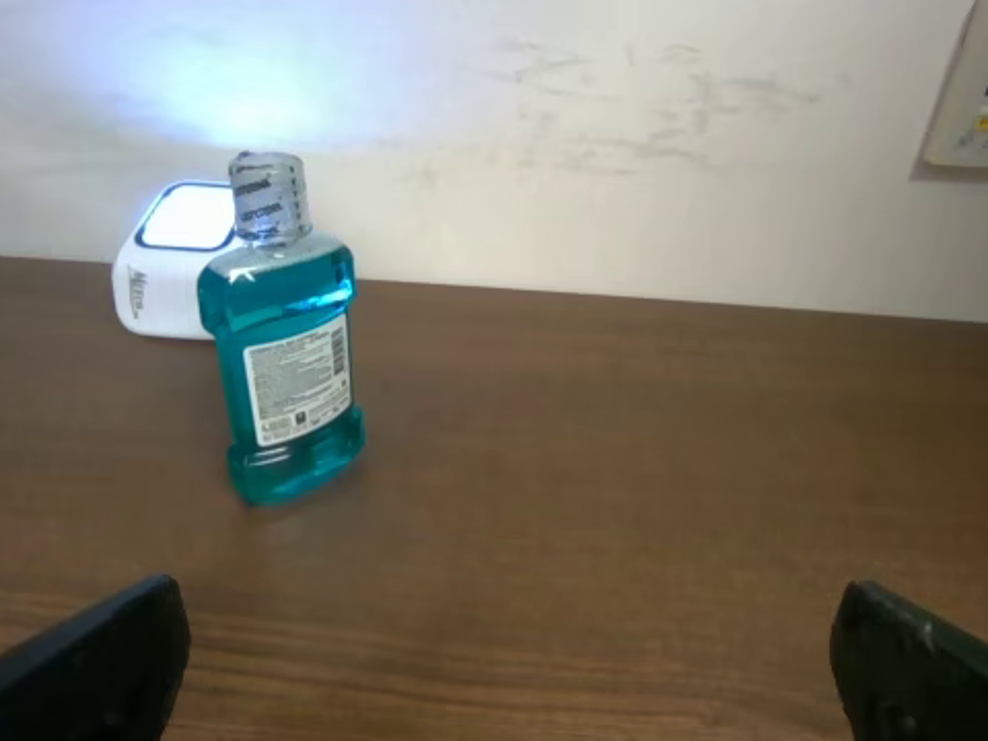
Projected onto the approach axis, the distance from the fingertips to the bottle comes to 22.0 centimetres.
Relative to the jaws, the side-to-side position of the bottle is 10.7 centimetres to the left.
